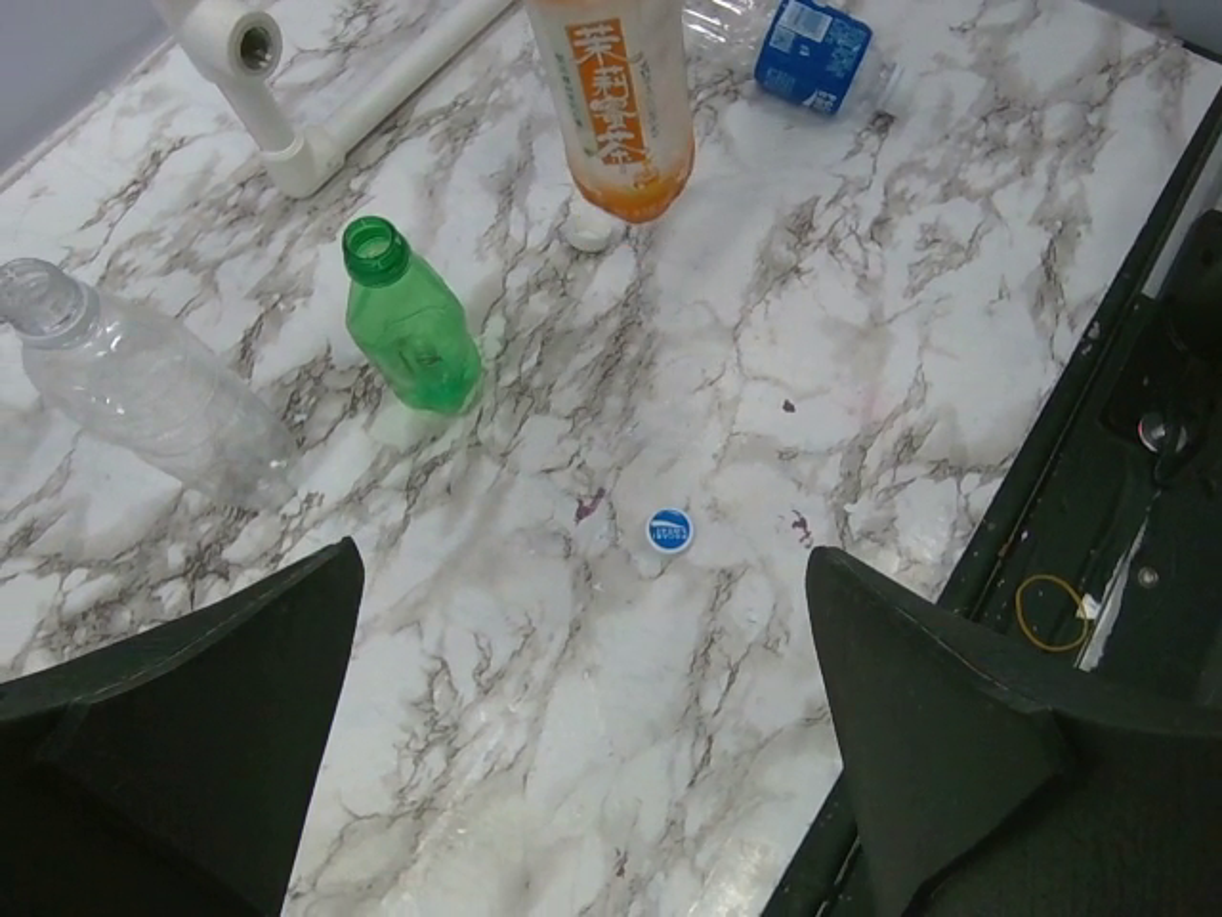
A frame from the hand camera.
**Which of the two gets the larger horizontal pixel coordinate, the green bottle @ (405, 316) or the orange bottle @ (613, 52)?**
The orange bottle.

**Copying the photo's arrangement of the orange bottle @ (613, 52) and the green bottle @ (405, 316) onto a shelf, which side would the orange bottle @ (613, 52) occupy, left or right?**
Right.

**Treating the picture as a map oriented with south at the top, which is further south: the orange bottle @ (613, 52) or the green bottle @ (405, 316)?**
The orange bottle.

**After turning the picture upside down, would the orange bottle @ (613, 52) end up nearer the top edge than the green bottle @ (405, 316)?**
No.

